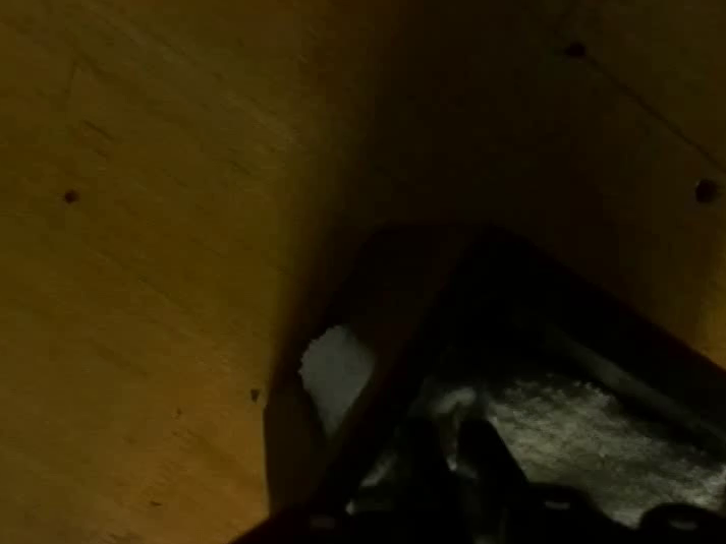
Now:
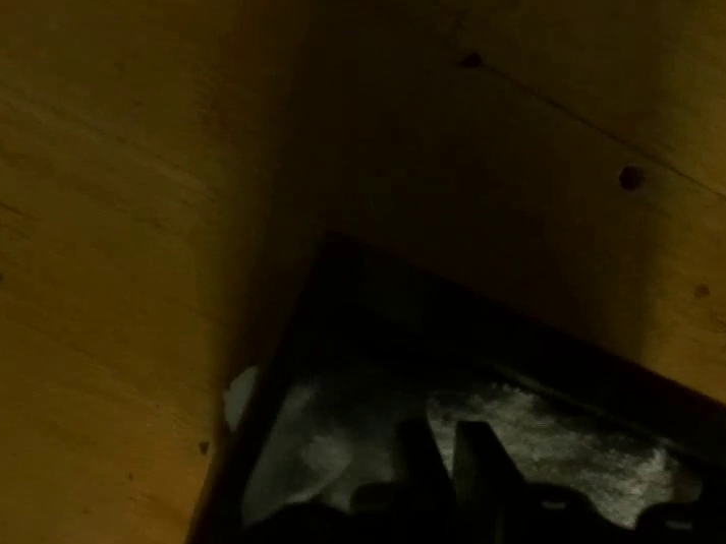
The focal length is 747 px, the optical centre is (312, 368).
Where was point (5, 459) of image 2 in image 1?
[59, 378]
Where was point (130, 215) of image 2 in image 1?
[217, 154]
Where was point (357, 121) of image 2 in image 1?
[455, 94]
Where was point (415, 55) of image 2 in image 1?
[522, 36]
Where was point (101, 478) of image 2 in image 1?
[150, 410]
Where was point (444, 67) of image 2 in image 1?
[548, 53]
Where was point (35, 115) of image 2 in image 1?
[135, 38]
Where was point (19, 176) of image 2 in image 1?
[111, 98]
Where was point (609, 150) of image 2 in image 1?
[691, 161]
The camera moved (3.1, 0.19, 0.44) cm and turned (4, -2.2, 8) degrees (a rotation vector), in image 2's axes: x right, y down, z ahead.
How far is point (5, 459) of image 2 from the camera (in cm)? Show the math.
In image 1: (59, 378)
Lens distortion: small
Without the rotation = (59, 378) rotated by (-4, 2.2, -8) degrees = (97, 463)
Disparity in x = 97 − 5 = 92 px
Pixels from centre = 97 − 312 = -215 px
Depth = (focal length × move right − pixels from centre × move ahead) ÷ disparity = (747 × 3.1 − (-215) × 0.44) ÷ 92 = (2315.7 − (-94.6)) ÷ 92 = 2410.3 ÷ 92 = 26.2 cm
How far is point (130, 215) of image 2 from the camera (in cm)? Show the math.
In image 1: (217, 154)
Lens distortion: small
Without the rotation = (217, 154) rotated by (-4, 2.2, -8) degrees = (223, 223)
Disparity in x = 223 − 130 = 93 px
Pixels from centre = 223 − 312 = -89 px
Depth = (focal length × move right − pixels from centre × move ahead) ÷ disparity = (747 × 3.1 − (-89) × 0.44) ÷ 93 = (2315.7 − (-39.16)) ÷ 93 = 2354.86 ÷ 93 = 25.3 cm
